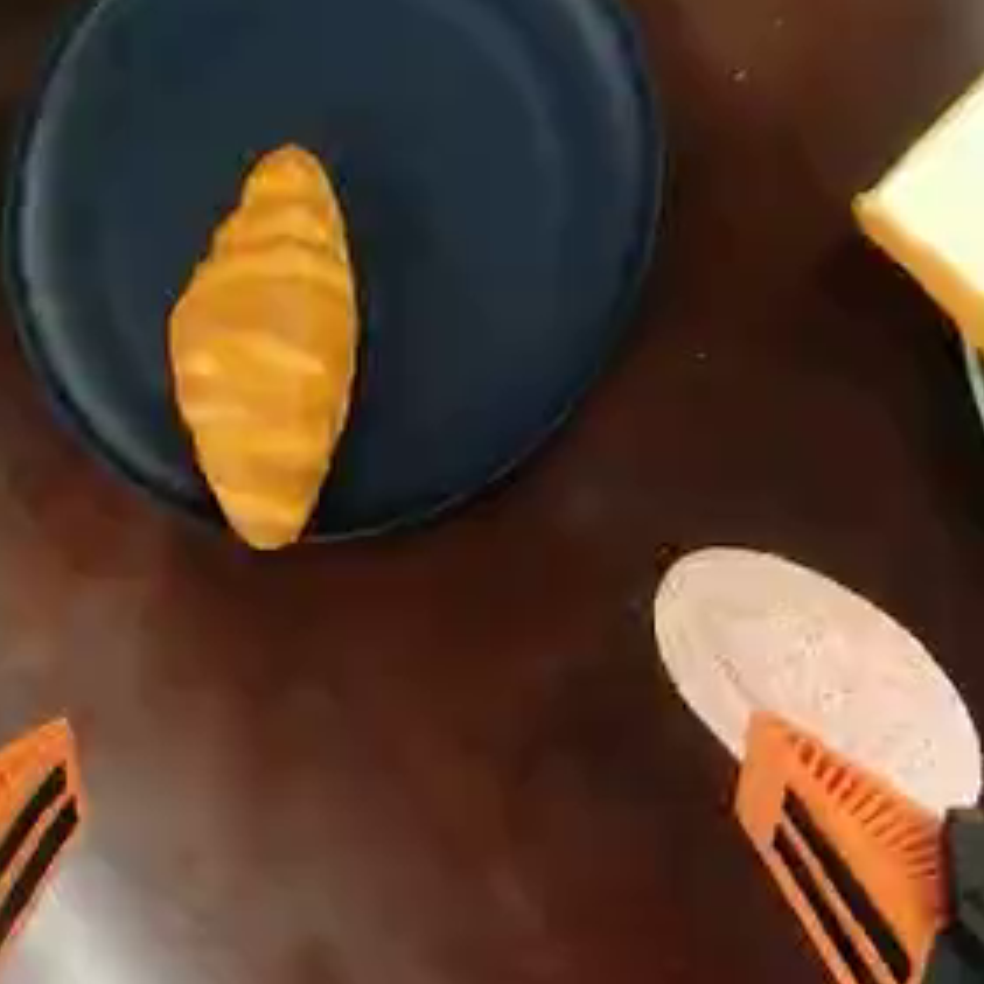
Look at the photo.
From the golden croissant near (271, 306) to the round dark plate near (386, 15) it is 13.6 cm.
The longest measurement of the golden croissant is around 13.9 cm.
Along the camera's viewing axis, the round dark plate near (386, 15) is 32.1 cm out.
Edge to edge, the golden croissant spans 6.4 cm.
